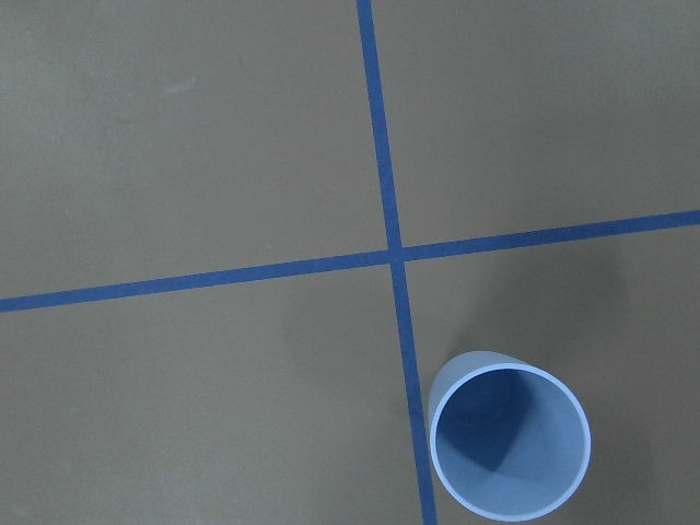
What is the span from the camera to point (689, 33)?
0.348 meters

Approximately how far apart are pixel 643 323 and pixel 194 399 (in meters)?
0.323

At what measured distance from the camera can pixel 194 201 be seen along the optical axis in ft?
1.223

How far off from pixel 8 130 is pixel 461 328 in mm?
368

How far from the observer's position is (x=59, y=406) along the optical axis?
38.0cm

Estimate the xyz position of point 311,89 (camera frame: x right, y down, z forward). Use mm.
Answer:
(-28, -127, 367)

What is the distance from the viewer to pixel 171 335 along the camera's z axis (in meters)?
0.374

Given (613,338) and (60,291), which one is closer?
(613,338)

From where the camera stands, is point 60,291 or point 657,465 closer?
point 657,465

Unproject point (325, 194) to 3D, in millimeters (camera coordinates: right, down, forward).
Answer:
(-18, -51, 366)

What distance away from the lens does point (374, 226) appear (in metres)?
0.364

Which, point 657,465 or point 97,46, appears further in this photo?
point 97,46

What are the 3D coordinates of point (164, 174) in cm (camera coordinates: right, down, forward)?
(-13.7, -6.7, 37.4)

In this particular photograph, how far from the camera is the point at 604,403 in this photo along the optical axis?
35.3cm

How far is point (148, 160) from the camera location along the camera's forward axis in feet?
1.231

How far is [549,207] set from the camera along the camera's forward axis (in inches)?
13.99

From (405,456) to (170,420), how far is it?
17.4 cm

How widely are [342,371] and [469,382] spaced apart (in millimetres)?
90

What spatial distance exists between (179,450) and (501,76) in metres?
0.355

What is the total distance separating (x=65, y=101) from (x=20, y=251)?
118mm

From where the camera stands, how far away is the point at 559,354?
13.98 inches
